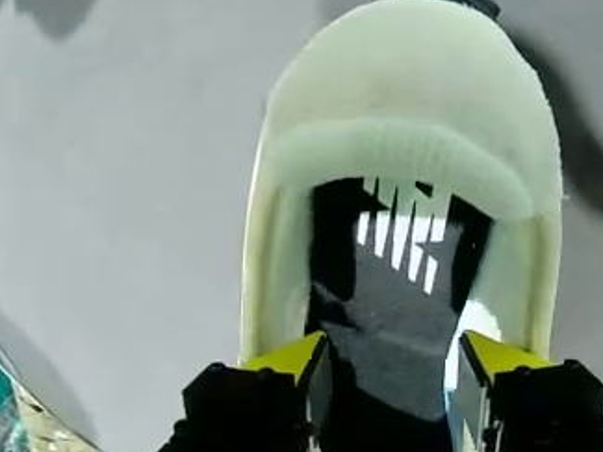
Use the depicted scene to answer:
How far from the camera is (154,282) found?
0.231 m

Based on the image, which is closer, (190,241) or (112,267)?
(190,241)

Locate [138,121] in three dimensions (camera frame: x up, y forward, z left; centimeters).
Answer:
(5.4, 19.7, 9.1)

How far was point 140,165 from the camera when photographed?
0.675 ft

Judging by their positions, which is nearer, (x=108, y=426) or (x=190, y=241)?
(x=190, y=241)

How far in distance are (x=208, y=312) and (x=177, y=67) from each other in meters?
0.135

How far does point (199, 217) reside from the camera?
0.668 feet

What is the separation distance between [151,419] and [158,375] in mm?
72

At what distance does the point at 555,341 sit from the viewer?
6.67 inches

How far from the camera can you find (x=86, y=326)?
0.912 ft

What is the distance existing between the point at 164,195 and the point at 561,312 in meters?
0.217

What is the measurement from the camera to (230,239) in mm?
202

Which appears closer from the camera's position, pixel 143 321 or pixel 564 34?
pixel 564 34

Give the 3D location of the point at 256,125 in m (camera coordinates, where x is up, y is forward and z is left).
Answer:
(0.046, 0.177, 0.022)

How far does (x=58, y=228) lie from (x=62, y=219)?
0.035ft

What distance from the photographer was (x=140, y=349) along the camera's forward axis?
0.860 ft

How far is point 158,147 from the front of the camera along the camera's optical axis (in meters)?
0.198
